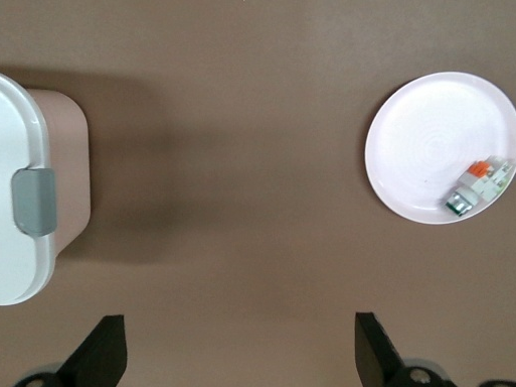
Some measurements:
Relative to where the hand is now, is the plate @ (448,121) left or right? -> Right
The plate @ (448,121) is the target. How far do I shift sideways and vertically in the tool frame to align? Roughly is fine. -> Right: 9 inches, up: 4 inches
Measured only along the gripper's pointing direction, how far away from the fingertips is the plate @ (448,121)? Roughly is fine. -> 13 inches
